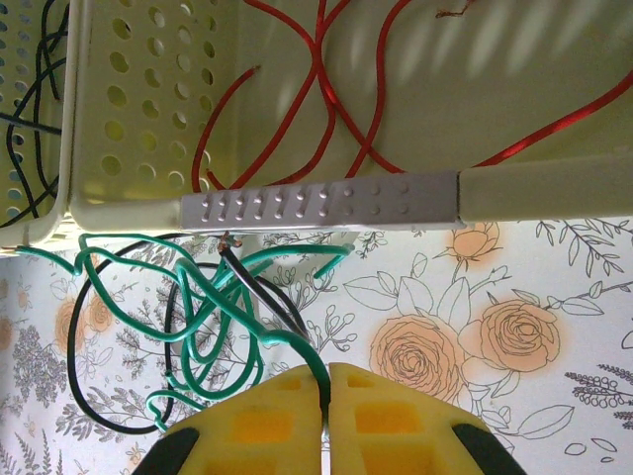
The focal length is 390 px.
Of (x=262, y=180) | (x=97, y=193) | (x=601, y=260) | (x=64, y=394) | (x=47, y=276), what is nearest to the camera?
(x=601, y=260)

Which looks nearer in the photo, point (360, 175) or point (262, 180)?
point (360, 175)

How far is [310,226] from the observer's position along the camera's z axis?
9.2 centimetres

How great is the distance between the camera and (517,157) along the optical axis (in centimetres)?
14.5

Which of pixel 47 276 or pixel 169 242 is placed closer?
pixel 169 242

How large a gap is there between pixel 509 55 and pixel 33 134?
0.351m

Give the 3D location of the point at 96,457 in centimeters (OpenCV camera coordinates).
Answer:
(-15.0, 14.9, 25.7)

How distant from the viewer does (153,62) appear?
17.5 centimetres

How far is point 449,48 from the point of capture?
0.525 ft

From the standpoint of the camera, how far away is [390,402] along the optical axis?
0.071 meters

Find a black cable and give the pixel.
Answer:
(262, 292)

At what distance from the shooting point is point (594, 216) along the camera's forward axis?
0.220 ft

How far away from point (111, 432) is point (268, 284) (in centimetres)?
16.3

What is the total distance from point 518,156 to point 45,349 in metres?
0.352

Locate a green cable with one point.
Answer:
[198,297]

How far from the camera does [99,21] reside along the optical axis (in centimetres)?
15.4

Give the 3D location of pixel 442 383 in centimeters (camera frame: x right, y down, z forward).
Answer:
(4.9, 5.8, 15.2)

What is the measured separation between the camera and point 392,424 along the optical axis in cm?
7.2

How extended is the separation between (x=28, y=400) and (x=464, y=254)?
1.158 ft
